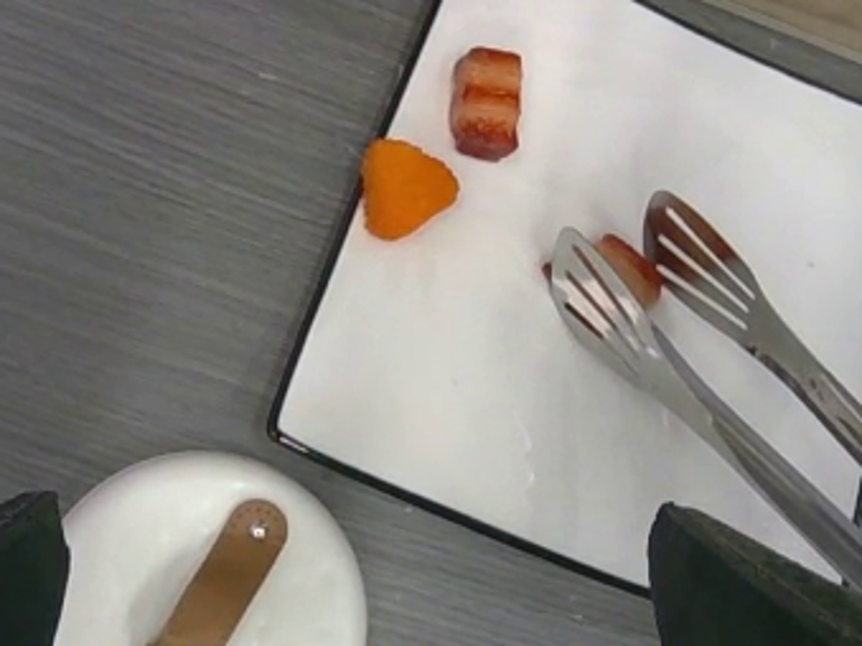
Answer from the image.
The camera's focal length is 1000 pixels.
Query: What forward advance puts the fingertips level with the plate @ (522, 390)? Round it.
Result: 15 cm along the approach axis.
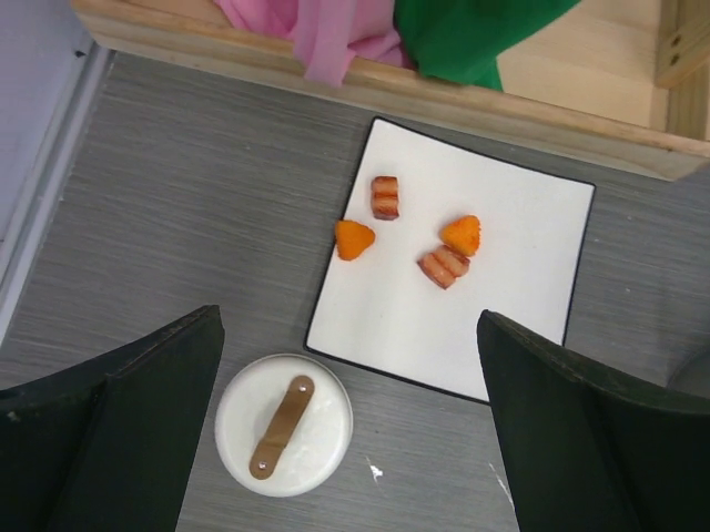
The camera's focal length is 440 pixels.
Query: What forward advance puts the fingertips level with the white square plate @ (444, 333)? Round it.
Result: 11 cm along the approach axis.
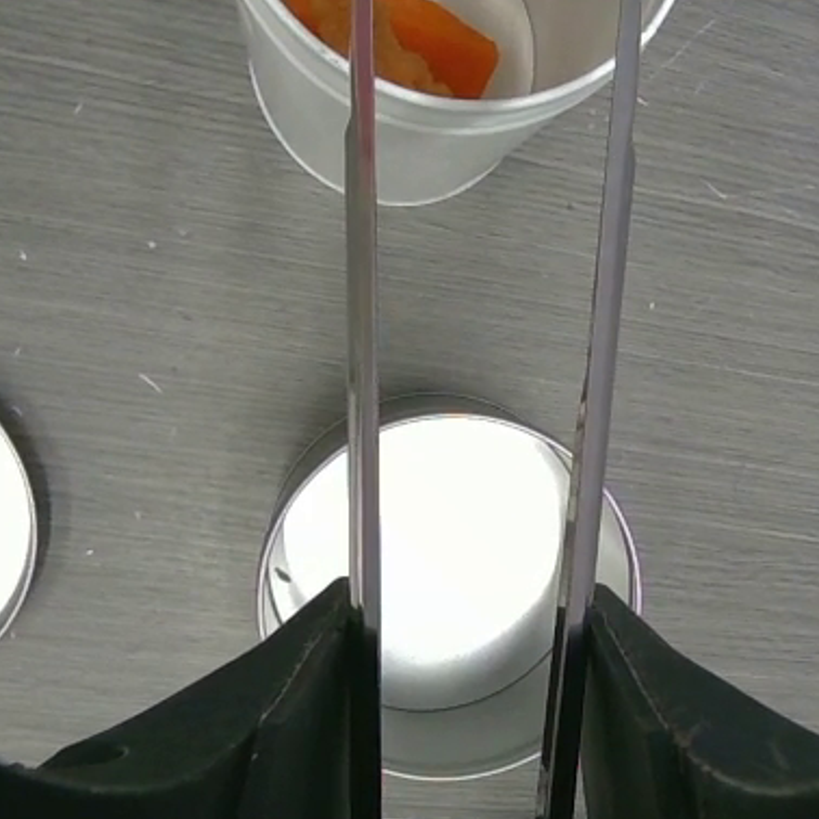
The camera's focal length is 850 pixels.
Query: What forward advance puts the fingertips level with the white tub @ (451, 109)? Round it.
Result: 10 cm along the approach axis.
